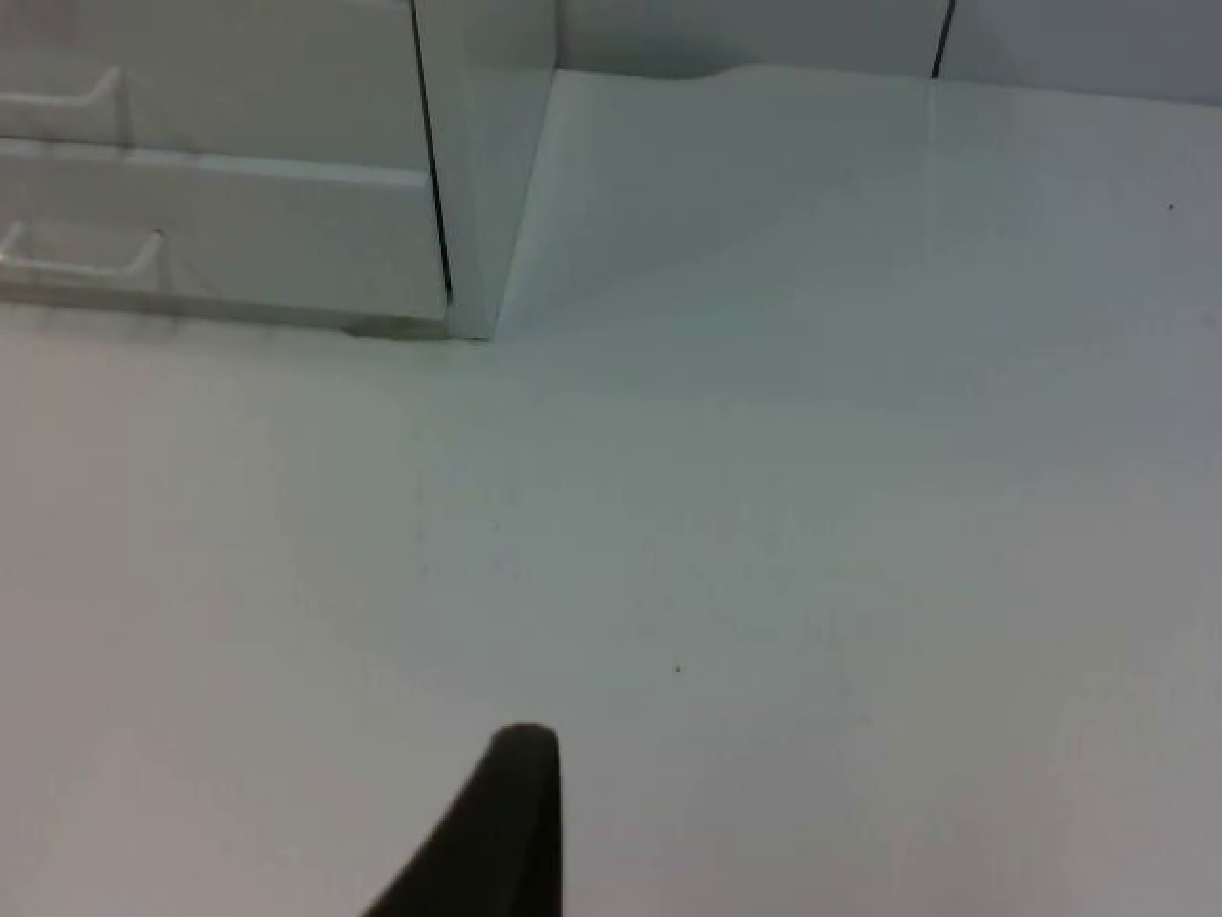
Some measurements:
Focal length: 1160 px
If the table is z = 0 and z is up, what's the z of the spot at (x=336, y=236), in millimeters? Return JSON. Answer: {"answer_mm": 65}
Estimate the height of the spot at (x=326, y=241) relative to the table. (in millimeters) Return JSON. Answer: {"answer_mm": 62}
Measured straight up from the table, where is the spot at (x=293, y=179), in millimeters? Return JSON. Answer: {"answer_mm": 94}
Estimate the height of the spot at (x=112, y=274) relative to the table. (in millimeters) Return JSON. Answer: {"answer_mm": 44}
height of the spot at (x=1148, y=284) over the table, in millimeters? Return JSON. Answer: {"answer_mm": 0}
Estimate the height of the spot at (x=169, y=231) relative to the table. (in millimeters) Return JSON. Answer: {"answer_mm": 62}
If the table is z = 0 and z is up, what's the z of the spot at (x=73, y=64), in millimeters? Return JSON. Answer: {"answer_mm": 139}
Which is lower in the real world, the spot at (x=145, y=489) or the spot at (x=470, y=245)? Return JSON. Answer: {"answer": "spot at (x=145, y=489)"}
